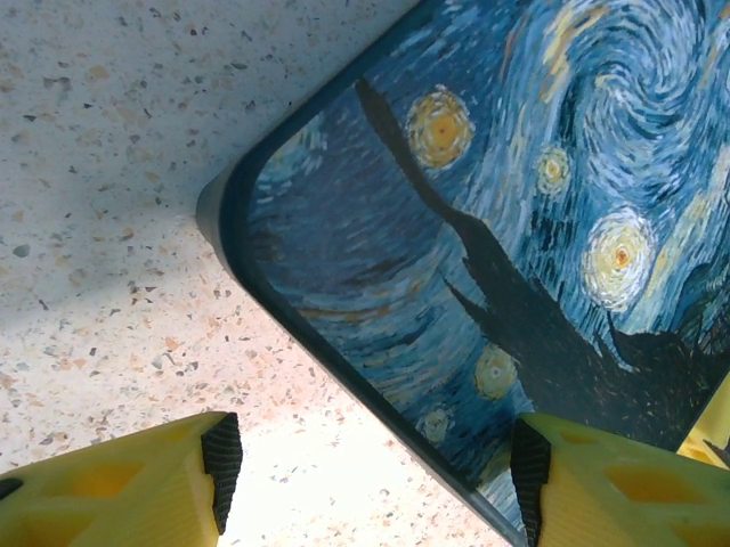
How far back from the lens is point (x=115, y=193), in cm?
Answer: 12.0 cm
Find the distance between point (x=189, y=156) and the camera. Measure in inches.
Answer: 5.0 in
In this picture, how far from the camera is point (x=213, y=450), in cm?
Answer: 8.0 cm
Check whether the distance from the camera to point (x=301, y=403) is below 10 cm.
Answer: no
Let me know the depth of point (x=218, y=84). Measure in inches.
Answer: 5.0 in
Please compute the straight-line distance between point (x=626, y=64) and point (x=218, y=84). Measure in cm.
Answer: 10.4 cm
